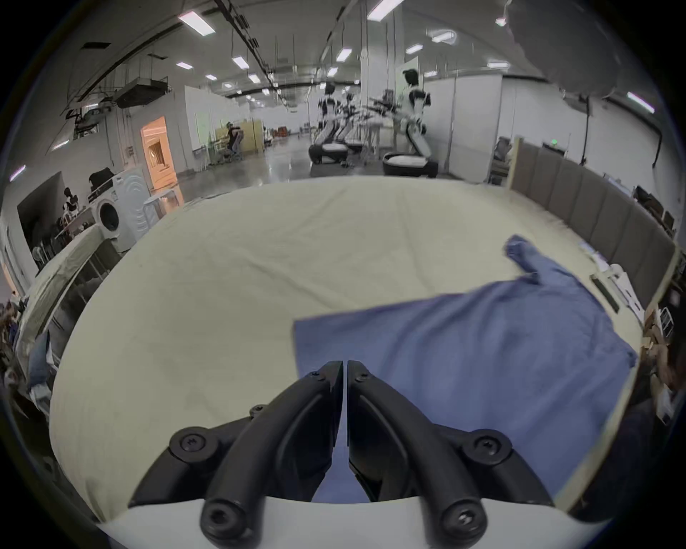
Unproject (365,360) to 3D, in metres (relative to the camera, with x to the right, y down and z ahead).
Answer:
(0.025, 0.095, 0.214)

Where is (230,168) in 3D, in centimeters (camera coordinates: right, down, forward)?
(-302.9, -285.9, 441.4)

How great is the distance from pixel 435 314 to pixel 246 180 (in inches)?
149.30

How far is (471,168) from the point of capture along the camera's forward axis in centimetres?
240.0

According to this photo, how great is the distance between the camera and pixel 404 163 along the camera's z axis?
2.176 m

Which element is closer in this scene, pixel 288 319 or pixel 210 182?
pixel 288 319

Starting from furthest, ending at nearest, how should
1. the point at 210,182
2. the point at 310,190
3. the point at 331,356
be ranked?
1. the point at 210,182
2. the point at 310,190
3. the point at 331,356

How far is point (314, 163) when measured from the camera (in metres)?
3.377

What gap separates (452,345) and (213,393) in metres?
0.291

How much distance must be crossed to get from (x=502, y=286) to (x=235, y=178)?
14.502ft

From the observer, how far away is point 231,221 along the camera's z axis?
1.724ft

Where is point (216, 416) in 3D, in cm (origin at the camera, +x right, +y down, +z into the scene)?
(-13.8, 15.4, 15.8)

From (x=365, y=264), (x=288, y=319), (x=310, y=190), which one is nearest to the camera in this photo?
(x=288, y=319)

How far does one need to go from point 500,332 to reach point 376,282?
20.5cm

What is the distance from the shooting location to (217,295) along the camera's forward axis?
300 millimetres

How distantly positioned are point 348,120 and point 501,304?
17.060 ft

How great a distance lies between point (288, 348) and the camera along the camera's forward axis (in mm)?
230

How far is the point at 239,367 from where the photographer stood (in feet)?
0.681

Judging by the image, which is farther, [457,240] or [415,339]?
[457,240]

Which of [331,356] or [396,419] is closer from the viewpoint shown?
[396,419]

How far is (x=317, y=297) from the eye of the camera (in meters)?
0.295

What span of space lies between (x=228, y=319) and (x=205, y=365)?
0.253 ft

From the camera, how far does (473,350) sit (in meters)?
0.207
